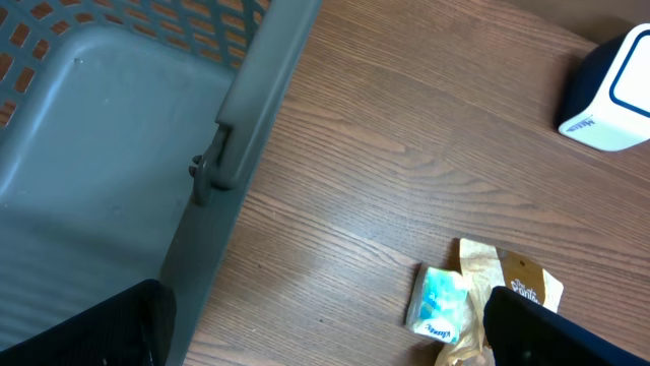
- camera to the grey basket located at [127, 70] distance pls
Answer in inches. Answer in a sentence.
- Looking through the camera, the grey basket located at [127, 70] is about 14.9in away.
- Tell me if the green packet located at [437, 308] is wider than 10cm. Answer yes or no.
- No
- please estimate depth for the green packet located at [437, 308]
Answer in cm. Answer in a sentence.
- From where the picture was taken, the green packet located at [437, 308] is about 34.9cm away.
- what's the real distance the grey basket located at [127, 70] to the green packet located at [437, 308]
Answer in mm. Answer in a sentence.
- The straight-line distance between the grey basket located at [127, 70] and the green packet located at [437, 308] is 437mm.
